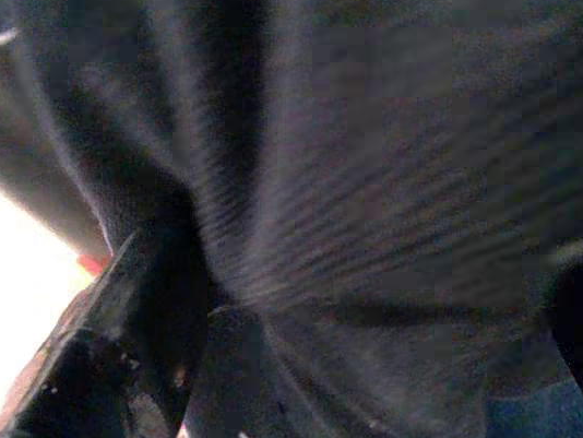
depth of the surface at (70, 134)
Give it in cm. 8.3
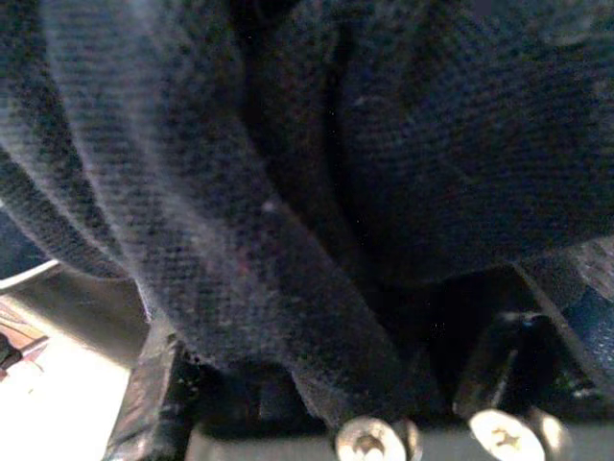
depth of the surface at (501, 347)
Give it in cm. 6.1
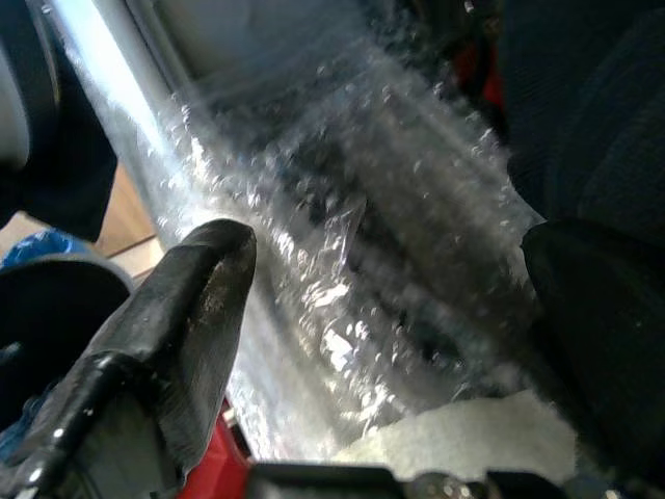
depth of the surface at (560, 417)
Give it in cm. 8.4
